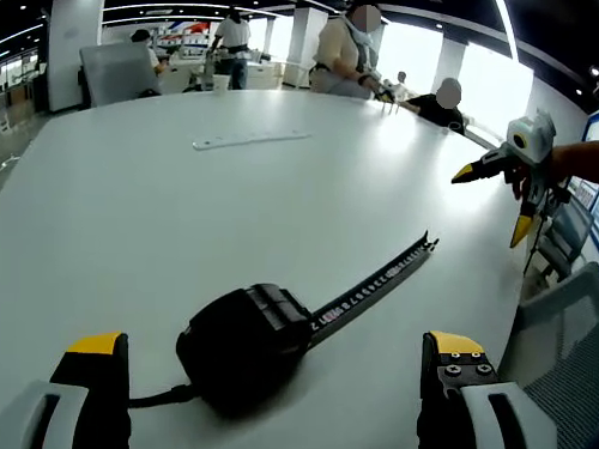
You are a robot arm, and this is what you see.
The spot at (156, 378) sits 148 mm from the camera.
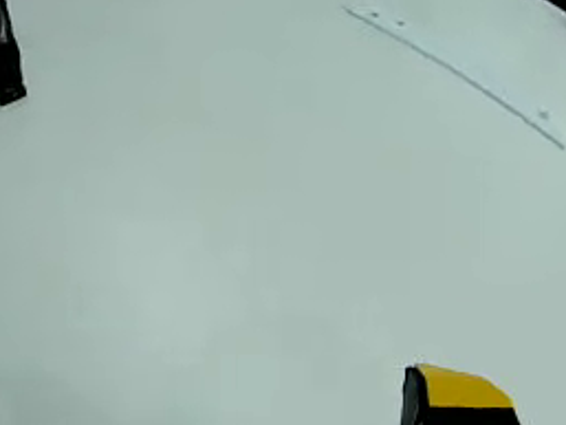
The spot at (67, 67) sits 335 mm from the camera.
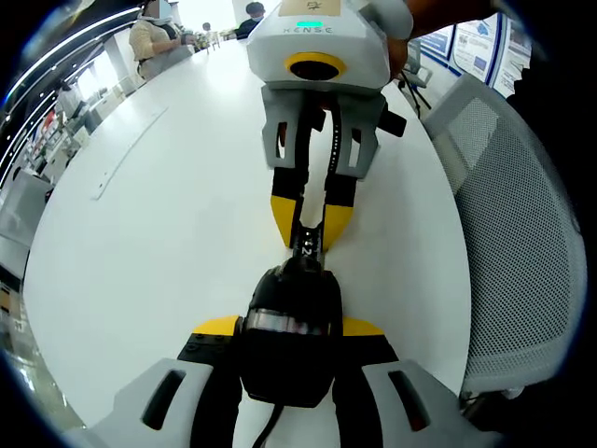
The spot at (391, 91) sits 355 mm from the camera.
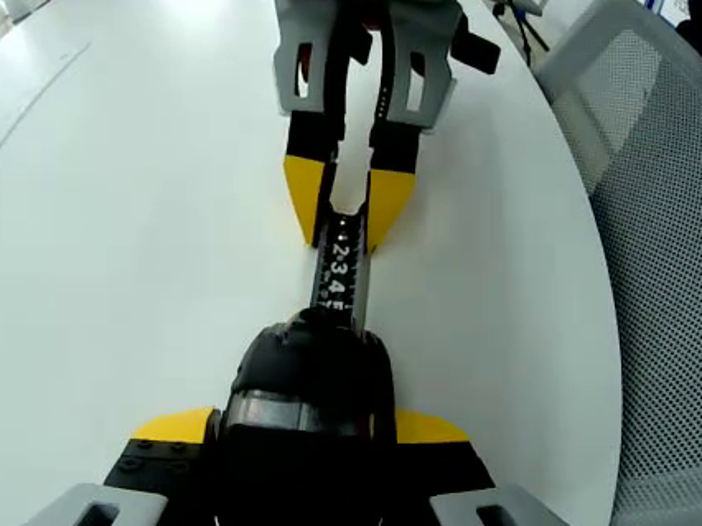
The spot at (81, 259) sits 179 mm from the camera.
